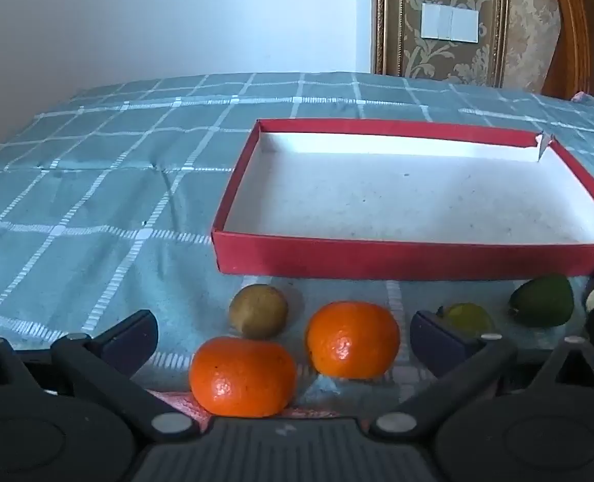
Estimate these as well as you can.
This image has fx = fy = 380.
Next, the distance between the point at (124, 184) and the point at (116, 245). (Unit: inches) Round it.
Roughly 4 in

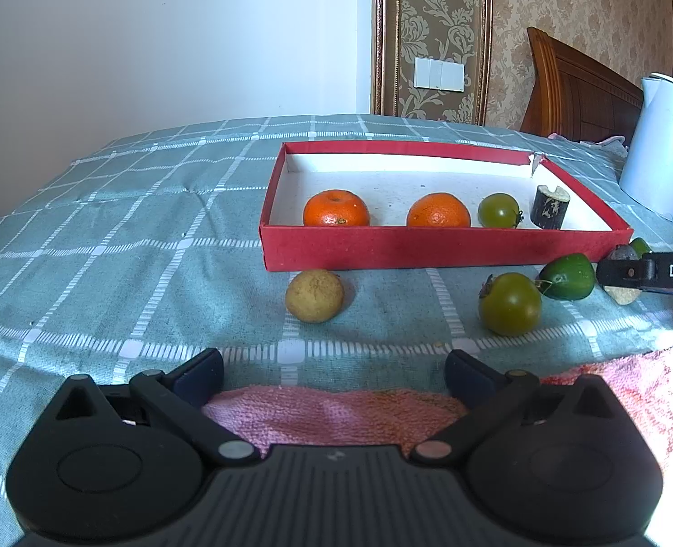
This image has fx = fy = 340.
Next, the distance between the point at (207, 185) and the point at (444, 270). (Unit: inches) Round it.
Roughly 10 in

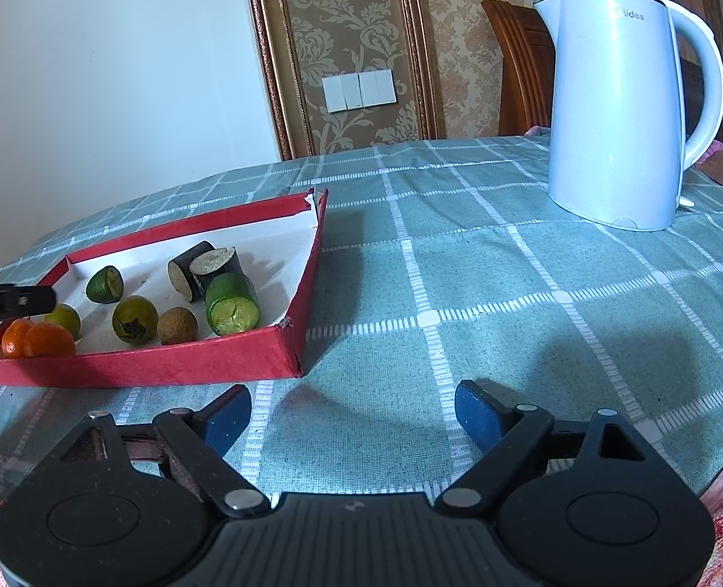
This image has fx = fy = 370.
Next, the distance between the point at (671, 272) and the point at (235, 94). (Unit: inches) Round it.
Roughly 36 in

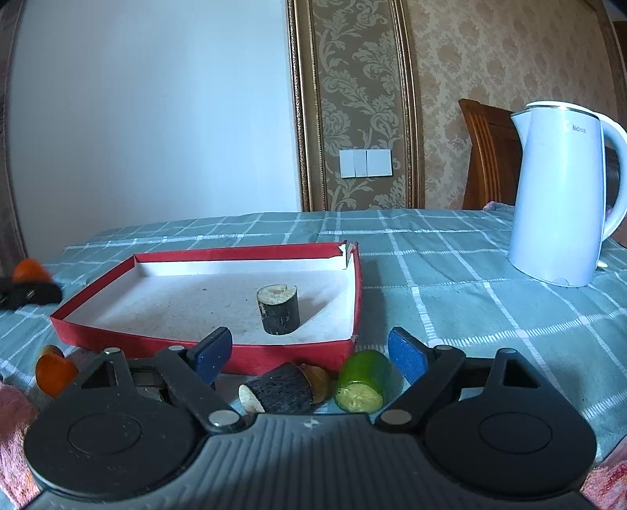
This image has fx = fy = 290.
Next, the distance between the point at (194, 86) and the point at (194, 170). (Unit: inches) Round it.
Roughly 12 in

